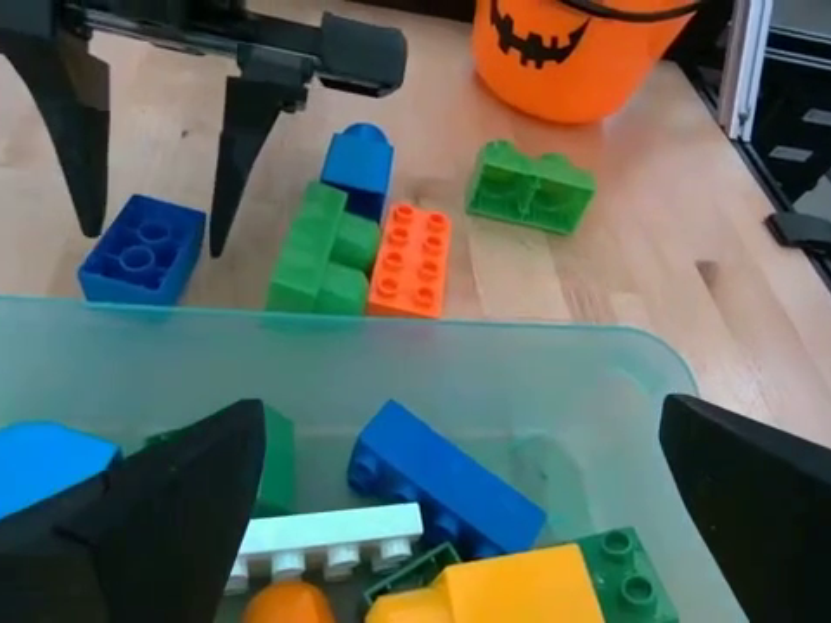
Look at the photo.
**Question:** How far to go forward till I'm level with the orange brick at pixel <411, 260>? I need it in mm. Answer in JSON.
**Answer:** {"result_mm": 150}

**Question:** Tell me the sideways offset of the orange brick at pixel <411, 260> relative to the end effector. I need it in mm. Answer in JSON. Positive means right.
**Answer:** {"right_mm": -9}

